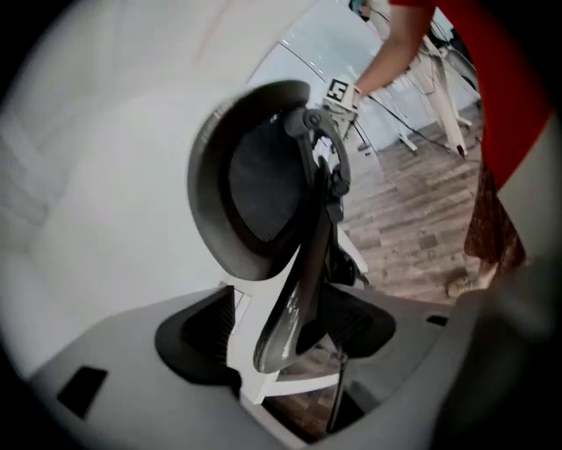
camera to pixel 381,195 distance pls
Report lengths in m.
I'd estimate 1.272 m.

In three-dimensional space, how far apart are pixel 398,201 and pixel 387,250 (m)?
Approximately 0.548 m.

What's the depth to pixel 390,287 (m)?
I'd say 0.729 m.

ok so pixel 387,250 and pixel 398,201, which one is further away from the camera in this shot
Pixel 398,201 is further away.

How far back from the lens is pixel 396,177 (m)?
Roughly 1.215 m.

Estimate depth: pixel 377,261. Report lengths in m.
Roughly 0.925 m from the viewpoint.

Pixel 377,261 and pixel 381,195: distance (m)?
Best guess: 0.798 m.

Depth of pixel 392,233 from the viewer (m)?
That's 0.942 m.

